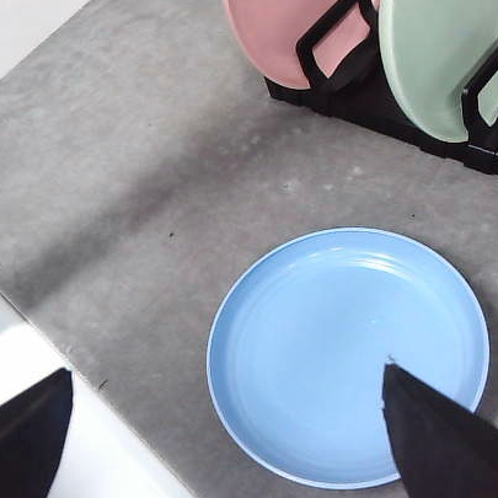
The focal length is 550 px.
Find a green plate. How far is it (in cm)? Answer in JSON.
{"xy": [458, 27], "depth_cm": 44.1}
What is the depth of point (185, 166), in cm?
60.0
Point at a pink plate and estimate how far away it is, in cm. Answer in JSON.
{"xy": [287, 15], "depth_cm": 54.6}
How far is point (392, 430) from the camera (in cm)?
11.5
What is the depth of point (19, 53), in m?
1.553
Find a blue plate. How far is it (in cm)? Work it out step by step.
Location: (347, 355)
Opposite edges: (241, 446), (447, 262)
Apparent span = sqrt((447 - 241)^2 + (446 - 262)^2) = 276 px
Physical span ≈ 19.8 cm
Depth = focal length * physical span / apparent span = 550 * 19.8 / 276 = 39.5 cm
